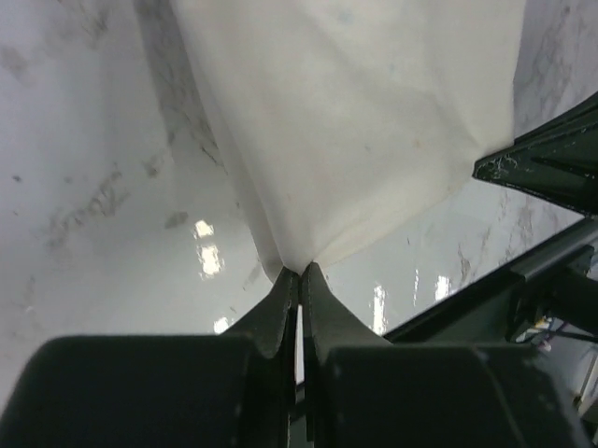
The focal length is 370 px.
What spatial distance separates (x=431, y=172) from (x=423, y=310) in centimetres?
13.1

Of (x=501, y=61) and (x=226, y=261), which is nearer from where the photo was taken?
(x=226, y=261)

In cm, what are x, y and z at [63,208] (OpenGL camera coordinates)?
(-9.2, 0.7, -13.8)

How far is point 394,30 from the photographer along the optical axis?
19.8 cm

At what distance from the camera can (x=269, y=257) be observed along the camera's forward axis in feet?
0.52

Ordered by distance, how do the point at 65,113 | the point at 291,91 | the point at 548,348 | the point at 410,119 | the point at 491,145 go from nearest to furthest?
the point at 65,113, the point at 291,91, the point at 410,119, the point at 491,145, the point at 548,348

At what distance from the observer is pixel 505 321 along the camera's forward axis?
42.0 centimetres

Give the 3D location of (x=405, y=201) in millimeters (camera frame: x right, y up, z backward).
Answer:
(64, 16, -232)

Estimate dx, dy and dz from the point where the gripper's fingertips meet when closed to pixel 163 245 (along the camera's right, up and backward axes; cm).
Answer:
(-6.2, 0.9, -1.6)

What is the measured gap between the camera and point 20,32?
0.379 feet

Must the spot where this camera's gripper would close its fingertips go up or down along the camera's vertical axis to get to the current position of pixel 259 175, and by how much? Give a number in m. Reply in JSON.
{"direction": "up", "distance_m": 0.042}

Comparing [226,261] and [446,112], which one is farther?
[446,112]

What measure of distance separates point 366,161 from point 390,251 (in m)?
0.08

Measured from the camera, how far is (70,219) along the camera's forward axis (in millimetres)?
140

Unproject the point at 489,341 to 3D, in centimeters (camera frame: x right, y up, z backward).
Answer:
(20.9, -13.0, -41.0)

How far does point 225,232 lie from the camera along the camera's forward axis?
0.593 feet

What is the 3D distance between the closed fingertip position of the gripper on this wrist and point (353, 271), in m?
0.10

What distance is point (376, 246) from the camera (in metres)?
0.25

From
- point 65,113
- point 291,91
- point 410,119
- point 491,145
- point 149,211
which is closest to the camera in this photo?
point 65,113

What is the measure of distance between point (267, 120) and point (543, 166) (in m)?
0.18

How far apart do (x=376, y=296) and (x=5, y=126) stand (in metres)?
0.23

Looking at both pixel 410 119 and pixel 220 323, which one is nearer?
pixel 220 323

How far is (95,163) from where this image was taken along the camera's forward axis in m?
0.14

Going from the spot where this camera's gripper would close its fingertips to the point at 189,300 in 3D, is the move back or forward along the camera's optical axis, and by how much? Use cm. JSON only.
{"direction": "forward", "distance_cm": 3.2}

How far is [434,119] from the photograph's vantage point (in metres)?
0.23

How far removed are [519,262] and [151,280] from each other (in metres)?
0.39

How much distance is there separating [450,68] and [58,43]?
21.0 cm
